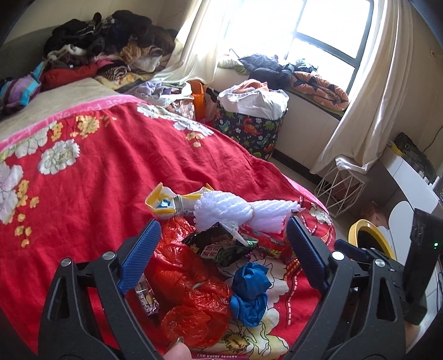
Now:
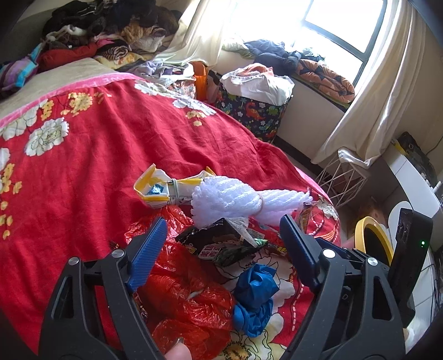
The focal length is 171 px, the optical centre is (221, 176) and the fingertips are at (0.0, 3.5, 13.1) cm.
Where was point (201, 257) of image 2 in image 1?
[203, 256]
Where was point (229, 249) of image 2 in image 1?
[226, 250]
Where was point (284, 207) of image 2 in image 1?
[273, 214]
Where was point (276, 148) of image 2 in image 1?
[269, 163]
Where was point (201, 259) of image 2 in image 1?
[203, 258]
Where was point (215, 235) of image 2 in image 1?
[212, 236]
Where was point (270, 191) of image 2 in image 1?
[261, 201]
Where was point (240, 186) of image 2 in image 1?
[232, 198]
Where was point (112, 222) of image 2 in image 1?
[127, 231]
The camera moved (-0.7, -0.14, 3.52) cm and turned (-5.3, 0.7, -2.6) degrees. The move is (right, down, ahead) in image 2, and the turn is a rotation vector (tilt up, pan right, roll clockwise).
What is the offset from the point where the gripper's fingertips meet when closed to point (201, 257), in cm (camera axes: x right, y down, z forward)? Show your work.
Same point in image 1: (203, 256)
Lens distortion: small
Without the rotation = (203, 256) rotated by (5.3, -0.7, 2.6) degrees = (198, 237)
Disparity in y = 237 - 257 = -20 px
Pixels from centre = 237 - 176 = 61 px
Depth = (focal length * move down - pixels from centre * move ahead) / disparity = (171 * (-0.14) - 61 * 3.52) / (-20) = (-23.94 - 214.72) / (-20) = -238.66 / (-20) = 11.9 cm
Right of the camera ≈ -1.5 cm
Down from the camera ≈ 6.1 cm
From the fingertips = (right, down, depth) - fingertips = (-1.5, 6.1, 11.9) - (0.0, 3.5, 13.1) = (-1.5, 2.6, -1.2) cm
Would the fingertips close on that exact spot? no
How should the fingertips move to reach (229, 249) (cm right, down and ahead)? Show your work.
Same point in image 1: (226, 250)
Lens distortion: small
Without the rotation = (226, 250) rotated by (5.3, -0.7, 2.6) degrees = (221, 232)
Disparity in y = 232 - 249 = -17 px
Pixels from centre = 232 - 176 = 56 px
Depth = (focal length * move down - pixels from centre * move ahead) / disparity = (171 * (-0.14) - 56 * 3.52) / (-17) = (-23.94 - 197.12) / (-17) = -221.06 / (-17) = 13.0 cm
Right of the camera ≈ 0.7 cm
Down from the camera ≈ 6.0 cm
From the fingertips = (right, down, depth) - fingertips = (0.7, 6.0, 13.0) - (0.0, 3.5, 13.1) = (0.7, 2.5, -0.1) cm
Would the fingertips close on that exact spot? no
